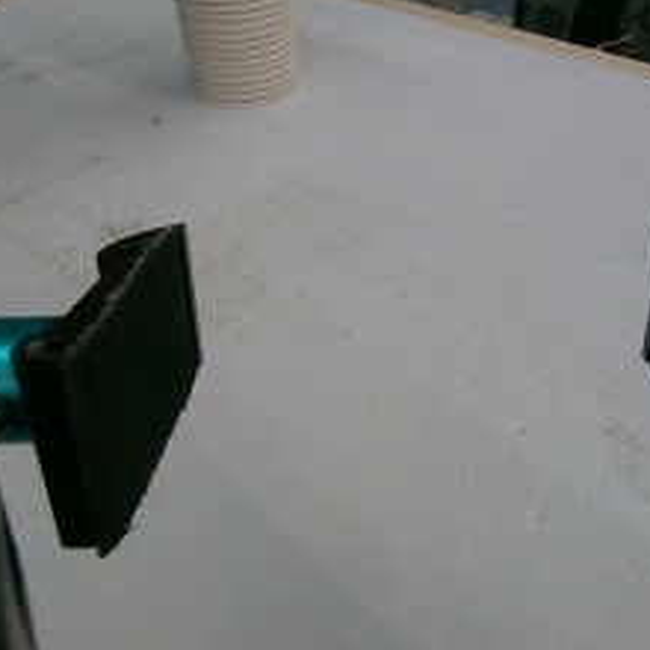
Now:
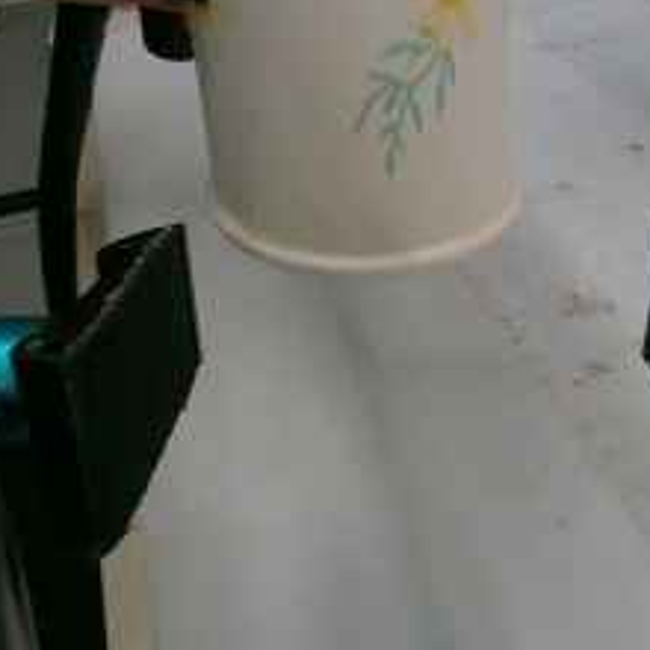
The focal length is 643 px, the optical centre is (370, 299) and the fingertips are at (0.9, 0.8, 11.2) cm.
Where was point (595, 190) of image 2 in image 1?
[124, 155]
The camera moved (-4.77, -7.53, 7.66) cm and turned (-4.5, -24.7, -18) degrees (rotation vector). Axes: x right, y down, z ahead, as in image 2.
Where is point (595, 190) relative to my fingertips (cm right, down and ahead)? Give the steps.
Same point in image 1: (124, 155)
Lens distortion: small
Without the rotation = (124, 155) rotated by (4.5, 24.7, 18) degrees = (468, 85)
Disparity in x = 468 - 595 = -127 px
Pixels from centre = 468 - 370 = 98 px
Depth = (focal length * move right - pixels from centre * move ahead) / disparity = (643 * (-4.77) - 98 * 7.66) / (-127) = (-3067.11 - 750.68) / (-127) = -3817.79 / (-127) = 30.1 cm
Right of the camera = (x - centre x) * depth / focal length = (595 - 370) * 30.1 / 643 = 10.5 cm
Down from the camera = (y - centre y) * depth / focal length = (190 - 299) * 30.1 / 643 = -5.1 cm
Offset = (right, down, depth) - fingertips = (10.5, -5.1, 30.1) - (0.9, 0.8, 11.2) = (9.6, -5.9, 18.9) cm
Would the fingertips close on that exact spot? no
